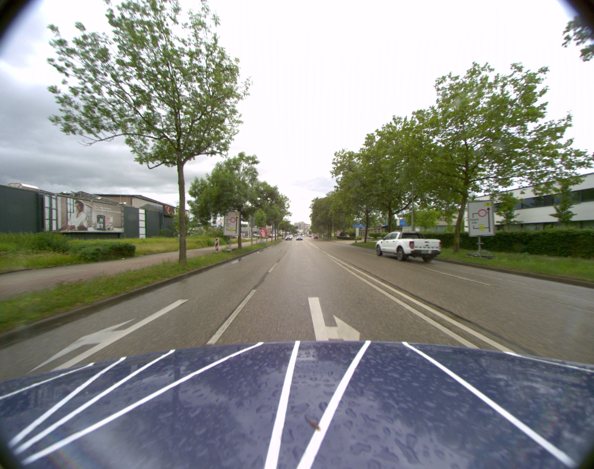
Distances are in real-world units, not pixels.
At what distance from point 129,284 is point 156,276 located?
1.24m

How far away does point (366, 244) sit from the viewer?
29980mm

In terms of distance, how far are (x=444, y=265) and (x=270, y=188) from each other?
604 inches

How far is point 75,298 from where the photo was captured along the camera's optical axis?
5061 millimetres

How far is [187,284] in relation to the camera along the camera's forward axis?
777cm

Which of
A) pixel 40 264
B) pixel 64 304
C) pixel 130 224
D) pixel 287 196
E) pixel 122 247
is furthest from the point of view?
pixel 287 196

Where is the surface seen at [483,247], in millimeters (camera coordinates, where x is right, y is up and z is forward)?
(15391, -863, 17361)

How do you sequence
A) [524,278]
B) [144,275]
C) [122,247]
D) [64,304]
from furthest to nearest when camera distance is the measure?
[122,247], [524,278], [144,275], [64,304]

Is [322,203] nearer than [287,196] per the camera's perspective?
No

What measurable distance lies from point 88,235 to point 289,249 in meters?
20.9

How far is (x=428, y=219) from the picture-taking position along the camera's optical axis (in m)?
31.8

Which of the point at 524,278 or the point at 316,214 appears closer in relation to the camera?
the point at 524,278

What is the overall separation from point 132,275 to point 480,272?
14.9 meters

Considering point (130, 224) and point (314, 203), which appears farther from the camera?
point (314, 203)

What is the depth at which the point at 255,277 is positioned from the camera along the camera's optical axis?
8.50 meters

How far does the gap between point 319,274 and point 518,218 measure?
36.1 m

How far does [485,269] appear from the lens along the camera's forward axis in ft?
33.6

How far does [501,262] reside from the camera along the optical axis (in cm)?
1096

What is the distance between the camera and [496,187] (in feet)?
50.9

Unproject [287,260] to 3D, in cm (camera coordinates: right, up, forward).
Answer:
(-68, -156, 1407)

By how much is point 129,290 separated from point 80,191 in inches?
1223

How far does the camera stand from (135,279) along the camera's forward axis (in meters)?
7.03

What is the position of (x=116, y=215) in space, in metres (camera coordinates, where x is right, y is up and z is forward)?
(-21.49, 2.54, 24.75)
